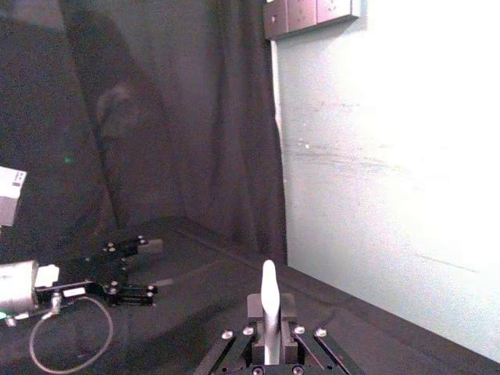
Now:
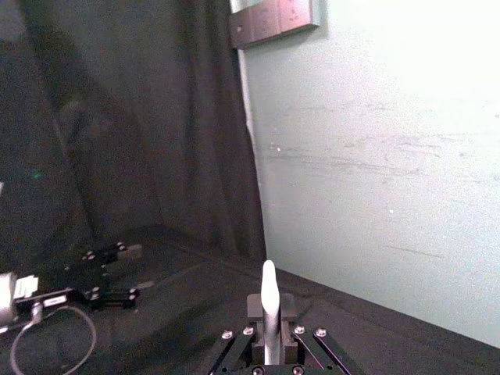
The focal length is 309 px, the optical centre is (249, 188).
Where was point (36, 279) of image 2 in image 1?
[57, 268]
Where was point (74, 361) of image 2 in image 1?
[91, 351]
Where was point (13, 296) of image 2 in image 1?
[34, 284]
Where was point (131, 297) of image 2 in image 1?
[149, 294]
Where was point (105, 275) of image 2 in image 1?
[124, 269]
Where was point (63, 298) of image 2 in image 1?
[82, 289]
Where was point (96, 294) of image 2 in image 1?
[114, 289]
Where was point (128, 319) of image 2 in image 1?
[145, 313]
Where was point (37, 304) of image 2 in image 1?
[56, 294]
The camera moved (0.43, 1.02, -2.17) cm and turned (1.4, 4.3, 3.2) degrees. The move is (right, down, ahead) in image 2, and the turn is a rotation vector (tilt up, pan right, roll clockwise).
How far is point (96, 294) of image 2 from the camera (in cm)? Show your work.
In image 1: (114, 289)
Lens distortion: small
With the camera's turn undone = (114, 289) rotated by (-1.4, -4.3, -3.2) degrees = (90, 310)
Shift in y = 310 - 294 = 16 px
Pixels from centre = 310 - 188 = 122 px
Depth = (focal length × move down - pixels from centre × move ahead) / shift = (309 × 1.02 - 122 × (-2.17)) / 16 = (315.18 - (-264.74)) / 16 = 579.92 / 16 = 36.2 cm
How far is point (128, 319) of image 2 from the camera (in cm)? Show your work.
In image 1: (145, 313)
Lens distortion: small
With the camera's turn undone = (145, 313) rotated by (-1.4, -4.3, -3.2) degrees = (125, 332)
Shift in y = 332 - 319 = 13 px
Pixels from centre = 332 - 188 = 144 px
Depth = (focal length × move down - pixels from centre × move ahead) / shift = (309 × 1.02 - 144 × (-2.17)) / 13 = (315.18 - (-312.48)) / 13 = 627.66 / 13 = 48.3 cm
